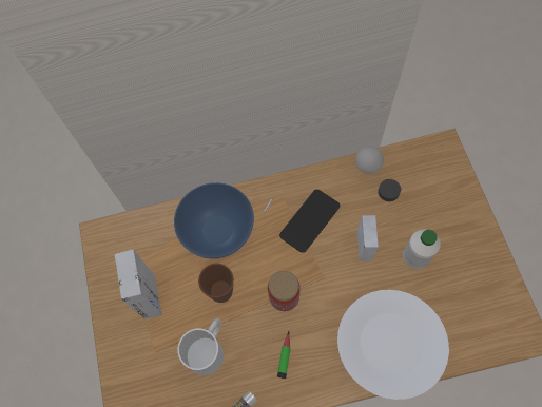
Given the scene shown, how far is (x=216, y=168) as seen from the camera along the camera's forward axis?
1.898 metres

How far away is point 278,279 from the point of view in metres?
1.146

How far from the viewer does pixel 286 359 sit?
3.821ft

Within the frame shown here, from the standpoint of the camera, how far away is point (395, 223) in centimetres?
129.3

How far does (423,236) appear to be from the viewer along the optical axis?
1146mm

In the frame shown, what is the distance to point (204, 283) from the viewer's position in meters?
1.188

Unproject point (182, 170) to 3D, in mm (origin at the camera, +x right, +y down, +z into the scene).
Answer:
(-291, -110, 1850)

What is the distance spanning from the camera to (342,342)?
1.175 meters

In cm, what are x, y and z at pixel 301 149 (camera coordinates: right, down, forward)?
(10.1, -18.4, 193.4)

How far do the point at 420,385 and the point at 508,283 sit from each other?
0.972ft

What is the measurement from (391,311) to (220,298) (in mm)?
362

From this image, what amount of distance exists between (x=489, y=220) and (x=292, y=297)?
0.489m

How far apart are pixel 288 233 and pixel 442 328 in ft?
1.235

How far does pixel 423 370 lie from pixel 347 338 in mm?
160

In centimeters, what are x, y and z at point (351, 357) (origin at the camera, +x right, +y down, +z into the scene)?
(16.5, 31.7, 116.7)

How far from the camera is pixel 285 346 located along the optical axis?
117.4 centimetres

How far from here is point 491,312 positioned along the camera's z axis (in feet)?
3.965

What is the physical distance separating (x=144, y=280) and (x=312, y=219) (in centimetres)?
40.5
